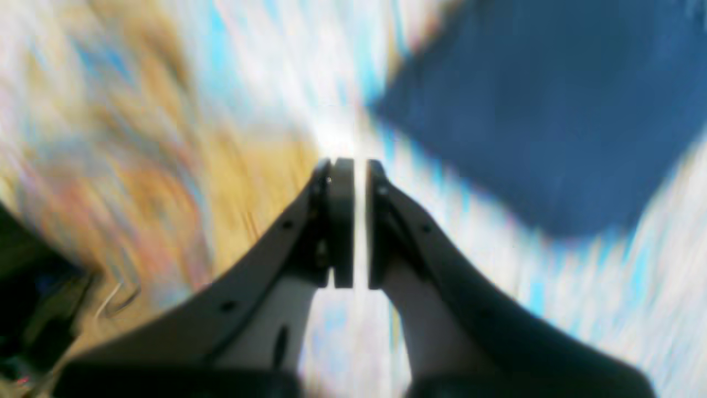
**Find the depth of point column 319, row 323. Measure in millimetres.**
Around 173 mm.

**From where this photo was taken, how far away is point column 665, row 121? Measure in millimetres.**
Around 193 mm.

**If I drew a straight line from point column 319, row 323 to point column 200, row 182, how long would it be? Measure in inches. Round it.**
Around 4 in.

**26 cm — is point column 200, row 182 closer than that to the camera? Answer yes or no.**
Yes.

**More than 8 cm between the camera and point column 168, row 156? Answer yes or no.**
Yes.

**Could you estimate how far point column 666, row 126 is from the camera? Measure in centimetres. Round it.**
Around 19 cm.

